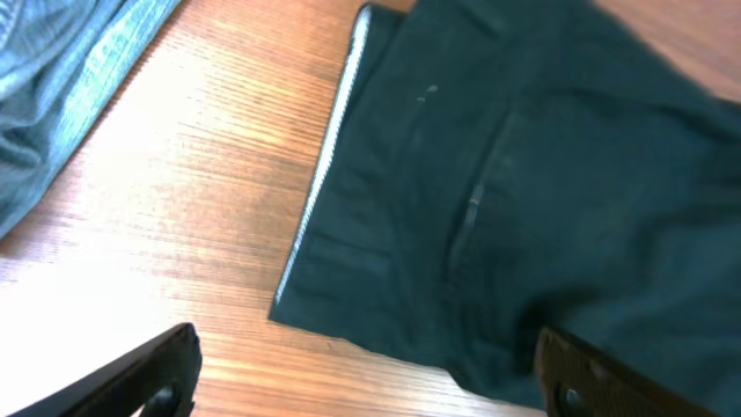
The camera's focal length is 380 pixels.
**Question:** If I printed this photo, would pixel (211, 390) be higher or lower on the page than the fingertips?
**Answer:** lower

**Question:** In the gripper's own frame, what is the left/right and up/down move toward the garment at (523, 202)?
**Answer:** 11 cm to the right, then 4 cm down

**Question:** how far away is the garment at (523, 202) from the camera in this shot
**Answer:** 26 cm

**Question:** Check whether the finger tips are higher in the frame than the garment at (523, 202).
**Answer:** no

